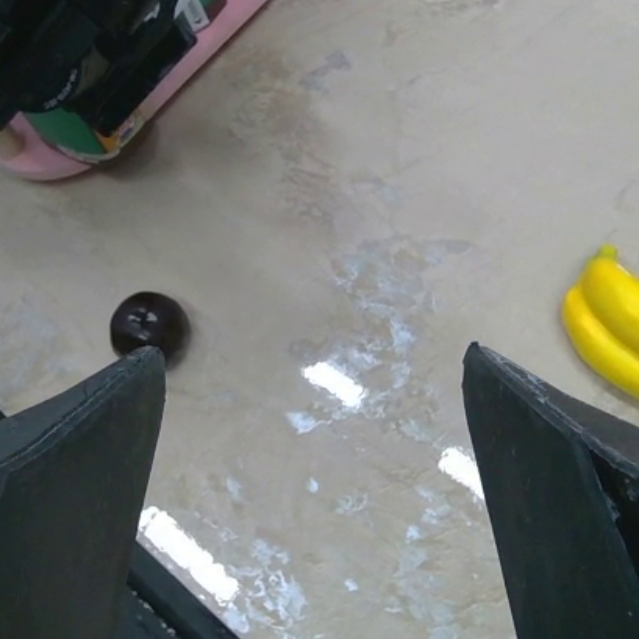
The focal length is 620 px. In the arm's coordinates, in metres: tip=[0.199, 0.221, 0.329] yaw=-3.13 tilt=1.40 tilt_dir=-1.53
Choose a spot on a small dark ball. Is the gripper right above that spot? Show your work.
Small dark ball: at (150, 321)
Spot straight below the gripper: (400, 534)
Offset right in the image ≈ -0.175 m
Offset up in the image ≈ 0.149 m
Image right, in the arm's axes = (cos(yaw), sin(yaw)) = (cos(-3.13), sin(-3.13)) = (-1.000, -0.012)
Image up, in the arm's axes = (-sin(yaw), cos(yaw)) = (0.012, -1.000)
Move = offset right × image right + offset up × image up = -0.175 × (-1.000, -0.012) + 0.149 × (0.012, -1.000) = (0.177, -0.147) m
New position = tip + move = (0.199, 0.221) + (0.177, -0.147) = (0.376, 0.074) m
Length of the move = √(0.177² + (-0.147)²) = 0.230 m
Lined up (within 0.02 m)? 0.230 ≥ 0.02, so no
